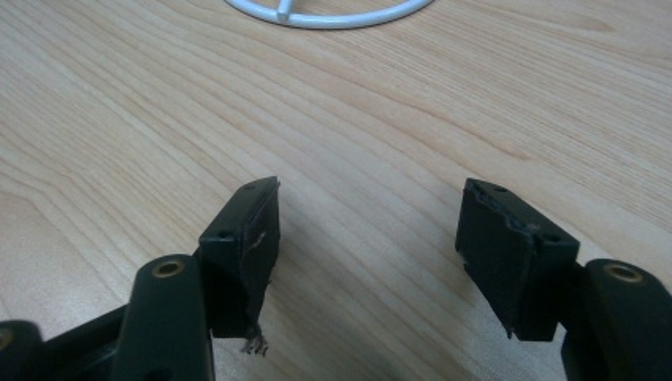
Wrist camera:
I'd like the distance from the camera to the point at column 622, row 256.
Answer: 4.3 inches
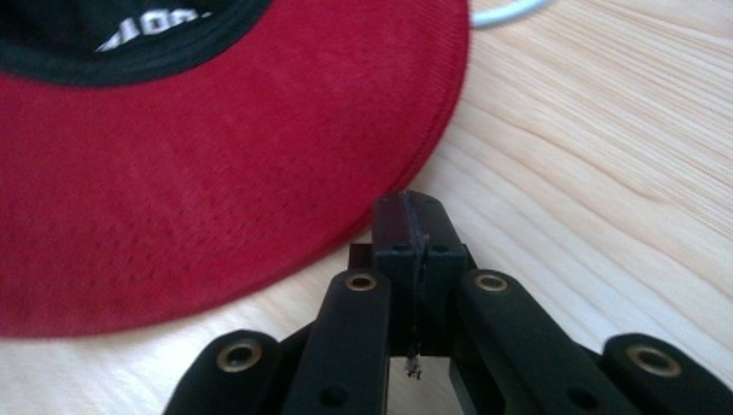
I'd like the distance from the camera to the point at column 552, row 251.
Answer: 4.5 inches
